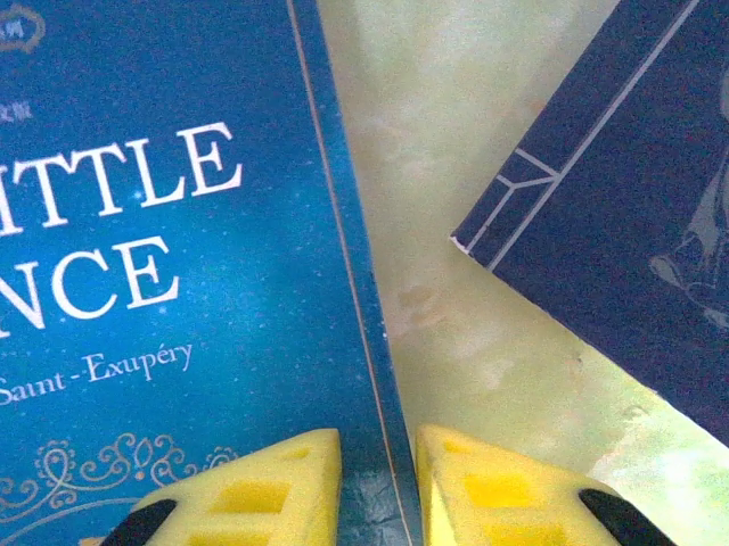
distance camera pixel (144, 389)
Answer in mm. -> 85 mm.
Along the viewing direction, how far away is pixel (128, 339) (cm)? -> 8.5 cm.
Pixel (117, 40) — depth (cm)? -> 8.4 cm.
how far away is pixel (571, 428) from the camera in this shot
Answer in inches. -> 3.5 in.
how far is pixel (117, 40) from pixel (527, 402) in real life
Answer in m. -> 0.108 m.
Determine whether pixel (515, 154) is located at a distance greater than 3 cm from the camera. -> Yes.
